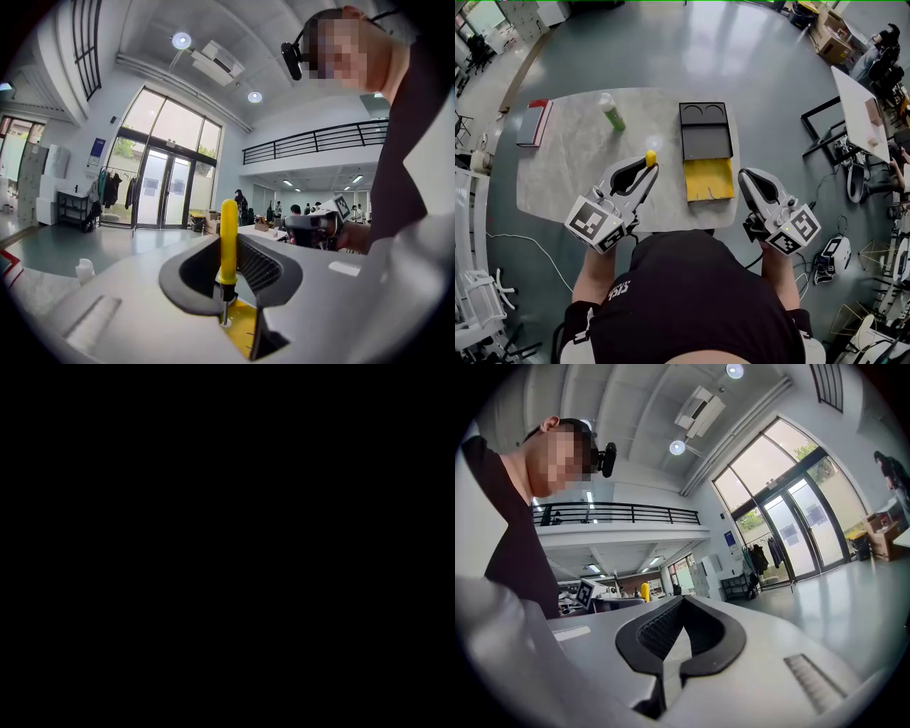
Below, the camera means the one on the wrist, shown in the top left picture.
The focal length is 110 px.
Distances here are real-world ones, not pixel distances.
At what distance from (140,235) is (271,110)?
258.89 inches

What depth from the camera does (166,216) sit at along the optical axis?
2981 millimetres

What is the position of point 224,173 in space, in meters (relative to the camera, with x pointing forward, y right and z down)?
(4.315, -0.131, -0.304)

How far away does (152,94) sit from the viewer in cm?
265.0

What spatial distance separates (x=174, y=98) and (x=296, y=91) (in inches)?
193.18

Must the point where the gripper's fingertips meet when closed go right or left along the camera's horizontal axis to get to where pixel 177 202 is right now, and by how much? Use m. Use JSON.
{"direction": "left", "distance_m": 1.646}

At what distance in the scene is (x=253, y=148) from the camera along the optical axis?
4.743 metres

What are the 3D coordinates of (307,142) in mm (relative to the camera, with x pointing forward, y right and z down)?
(3054, 2734, -1330)

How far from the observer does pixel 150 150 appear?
2.735 metres

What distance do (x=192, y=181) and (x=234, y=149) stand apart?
2.475 meters

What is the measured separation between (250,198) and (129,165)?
515.5 centimetres

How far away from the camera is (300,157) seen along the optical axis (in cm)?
310.5

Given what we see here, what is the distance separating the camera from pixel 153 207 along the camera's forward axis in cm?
273.1

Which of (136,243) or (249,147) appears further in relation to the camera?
(249,147)

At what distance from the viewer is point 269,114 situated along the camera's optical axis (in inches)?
170.89

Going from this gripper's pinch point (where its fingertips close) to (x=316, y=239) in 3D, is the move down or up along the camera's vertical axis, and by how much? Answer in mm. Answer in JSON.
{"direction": "down", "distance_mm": 75}

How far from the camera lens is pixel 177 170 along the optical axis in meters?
3.305

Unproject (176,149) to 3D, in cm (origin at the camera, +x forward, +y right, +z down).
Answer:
(321.7, -167.7, -103.3)

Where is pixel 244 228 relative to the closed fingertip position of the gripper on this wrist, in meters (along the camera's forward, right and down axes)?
(1.617, 0.276, 0.754)

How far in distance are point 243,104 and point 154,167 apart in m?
4.815

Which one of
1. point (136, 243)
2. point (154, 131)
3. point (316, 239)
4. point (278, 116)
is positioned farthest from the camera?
point (278, 116)

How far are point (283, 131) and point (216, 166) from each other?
3051 mm

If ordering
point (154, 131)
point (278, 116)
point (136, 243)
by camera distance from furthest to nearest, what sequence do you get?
point (278, 116) → point (154, 131) → point (136, 243)

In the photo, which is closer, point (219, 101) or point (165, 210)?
point (165, 210)

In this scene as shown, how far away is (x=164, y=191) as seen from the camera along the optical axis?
2989mm

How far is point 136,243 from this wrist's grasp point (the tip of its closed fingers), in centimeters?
279.4
